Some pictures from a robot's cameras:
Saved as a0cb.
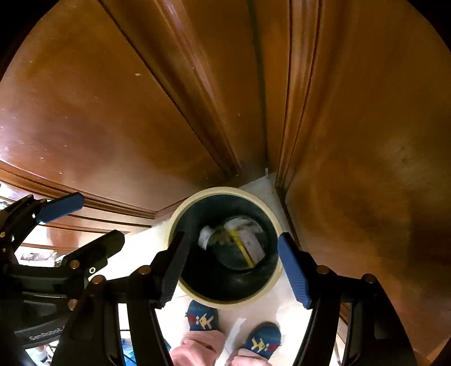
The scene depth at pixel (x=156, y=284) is 73 mm.
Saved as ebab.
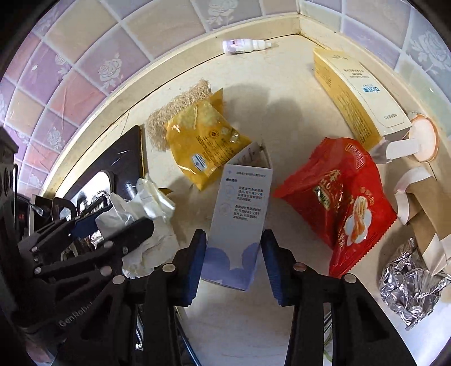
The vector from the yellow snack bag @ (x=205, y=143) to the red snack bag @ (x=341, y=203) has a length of 151 mm.
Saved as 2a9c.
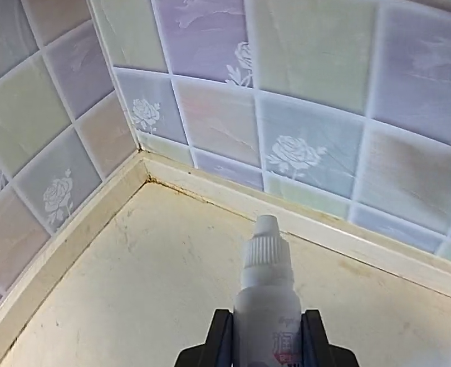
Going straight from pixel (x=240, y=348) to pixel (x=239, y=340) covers 3 mm.
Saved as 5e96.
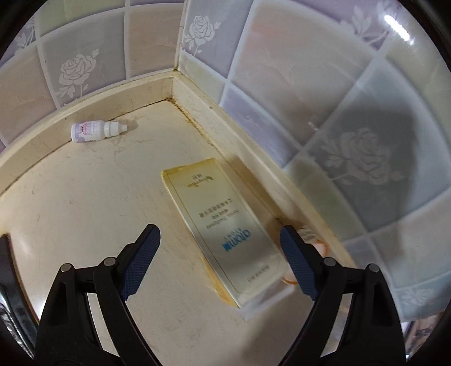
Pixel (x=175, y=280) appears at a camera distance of 132 mm.
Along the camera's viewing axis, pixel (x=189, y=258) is 146 mm out.
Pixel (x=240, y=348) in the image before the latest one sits 106 mm from the camera.
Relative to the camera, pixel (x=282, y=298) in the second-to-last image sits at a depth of 112 mm.
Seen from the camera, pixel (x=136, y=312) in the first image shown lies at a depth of 51 mm.
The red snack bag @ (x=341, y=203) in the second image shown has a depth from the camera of 125 mm.
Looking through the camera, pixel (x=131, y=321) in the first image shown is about 46 mm away.
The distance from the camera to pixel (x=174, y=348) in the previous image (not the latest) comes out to 337 mm.
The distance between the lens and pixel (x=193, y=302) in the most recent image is 126 mm.
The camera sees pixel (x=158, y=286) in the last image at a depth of 126 mm.
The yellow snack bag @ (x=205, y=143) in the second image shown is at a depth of 188 mm.
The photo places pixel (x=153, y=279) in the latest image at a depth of 128 mm.
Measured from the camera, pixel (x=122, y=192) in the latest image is 158 mm away.
